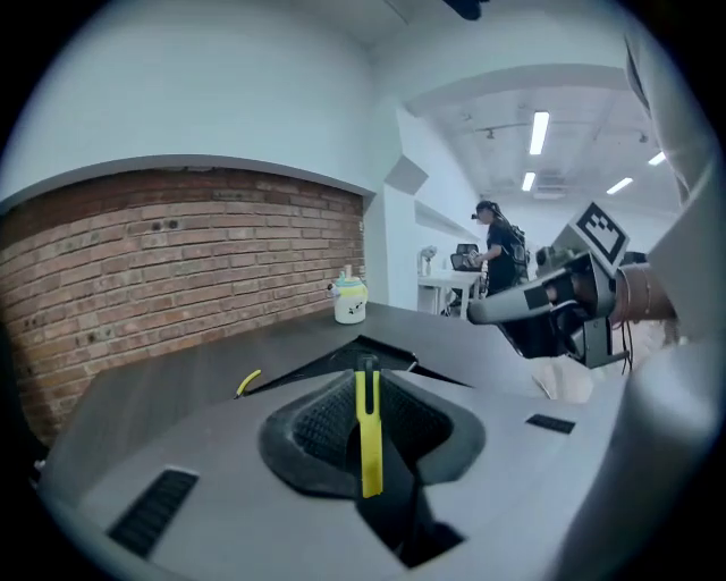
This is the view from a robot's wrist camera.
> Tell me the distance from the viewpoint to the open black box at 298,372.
About 24.5 centimeters.
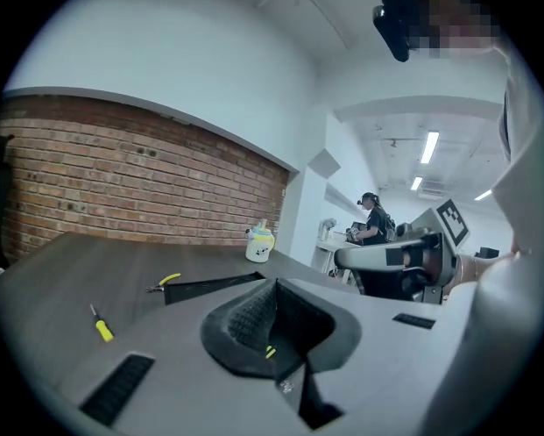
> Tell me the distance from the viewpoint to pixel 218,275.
About 43.4 centimeters.
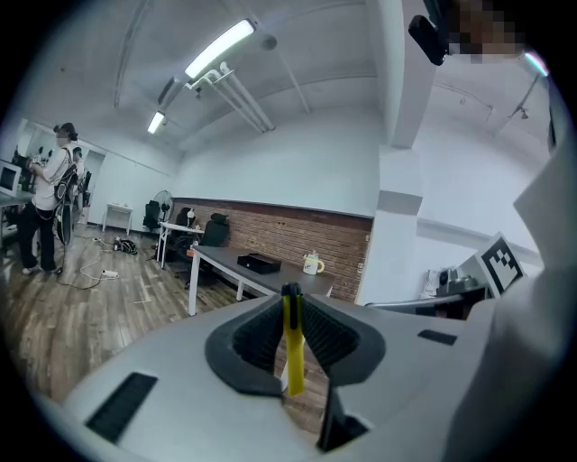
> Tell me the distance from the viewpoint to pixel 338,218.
About 150.0 centimeters.
